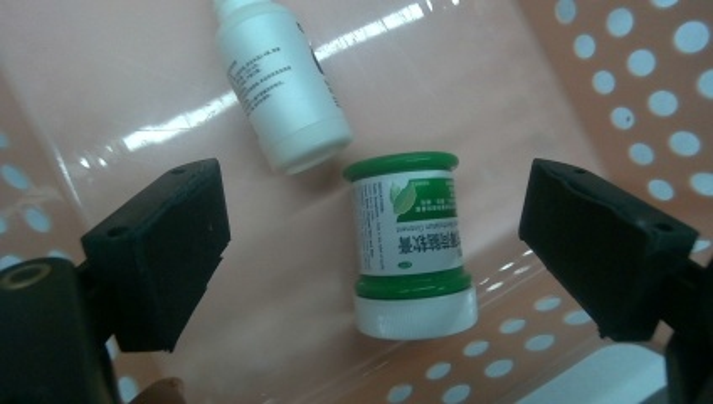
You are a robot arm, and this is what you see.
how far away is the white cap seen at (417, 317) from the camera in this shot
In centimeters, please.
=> about 10.7 cm
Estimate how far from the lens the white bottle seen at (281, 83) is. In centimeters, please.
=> about 11.5 cm
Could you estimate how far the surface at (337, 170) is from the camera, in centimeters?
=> about 14.5 cm
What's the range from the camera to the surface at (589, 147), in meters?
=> about 0.153 m
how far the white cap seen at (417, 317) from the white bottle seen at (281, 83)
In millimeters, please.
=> about 83 mm
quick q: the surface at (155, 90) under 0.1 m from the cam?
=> no
